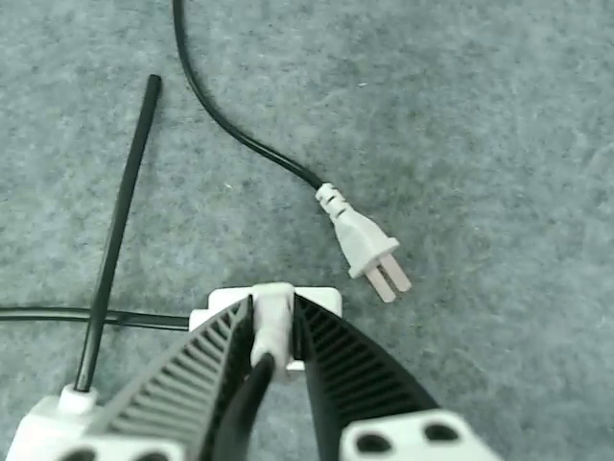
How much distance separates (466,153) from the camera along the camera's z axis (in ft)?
0.63

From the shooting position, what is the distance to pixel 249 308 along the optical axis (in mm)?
123

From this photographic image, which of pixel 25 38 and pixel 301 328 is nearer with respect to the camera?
pixel 301 328

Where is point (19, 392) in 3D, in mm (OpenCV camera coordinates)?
(-111, 62, 167)

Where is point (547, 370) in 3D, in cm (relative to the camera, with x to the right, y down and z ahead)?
(10.2, 5.8, 18.4)

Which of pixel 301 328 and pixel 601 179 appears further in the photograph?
pixel 601 179

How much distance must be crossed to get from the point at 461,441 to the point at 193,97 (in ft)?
0.54

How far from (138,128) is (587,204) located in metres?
0.20

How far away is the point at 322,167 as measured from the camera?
18.6 cm

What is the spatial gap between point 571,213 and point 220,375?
172 mm

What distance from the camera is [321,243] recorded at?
183mm

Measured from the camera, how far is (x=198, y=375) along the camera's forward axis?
9.3cm

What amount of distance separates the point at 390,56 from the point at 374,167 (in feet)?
0.17

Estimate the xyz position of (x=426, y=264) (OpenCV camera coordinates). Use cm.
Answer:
(5.1, 1.4, 18.5)

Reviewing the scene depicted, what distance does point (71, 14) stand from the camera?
0.18 metres

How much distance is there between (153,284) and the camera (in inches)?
6.92

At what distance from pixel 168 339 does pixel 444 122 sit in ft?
0.49

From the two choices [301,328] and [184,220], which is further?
[184,220]

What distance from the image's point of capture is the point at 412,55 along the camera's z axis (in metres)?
0.19

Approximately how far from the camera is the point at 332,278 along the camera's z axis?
181 mm

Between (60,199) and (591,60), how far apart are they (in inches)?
9.54
